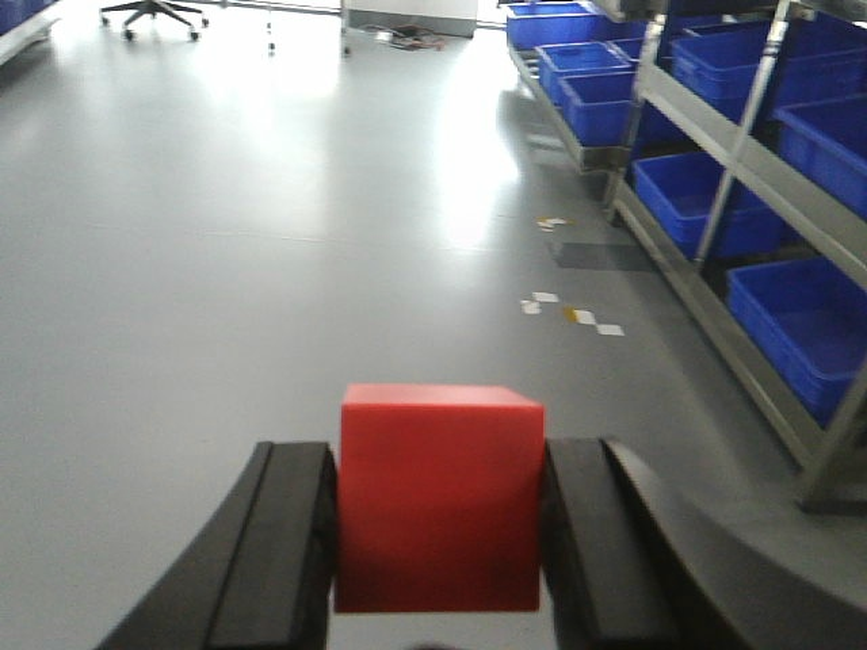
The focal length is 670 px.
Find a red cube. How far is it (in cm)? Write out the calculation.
Location: (440, 461)
Endpoints: (438, 611), (442, 386)
Size in the image = √((442 - 438)² + (611 - 386)²) = 225 px
True size ≈ 3.6 cm
Depth = focal length × true size / size in the image = 670 × 3.6 / 225 = 10.7 cm
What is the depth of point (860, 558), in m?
1.32
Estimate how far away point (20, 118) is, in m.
2.74
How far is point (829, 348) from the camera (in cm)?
158.6
